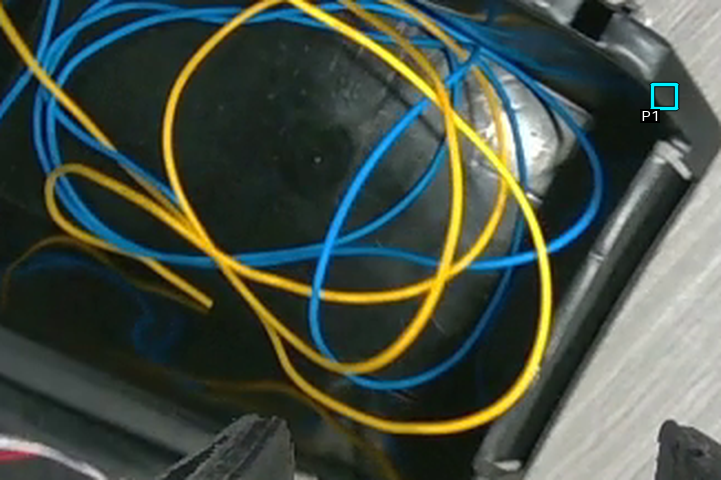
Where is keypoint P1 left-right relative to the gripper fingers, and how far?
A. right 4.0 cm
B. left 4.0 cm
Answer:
A
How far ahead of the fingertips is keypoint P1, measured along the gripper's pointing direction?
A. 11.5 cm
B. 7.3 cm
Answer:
B
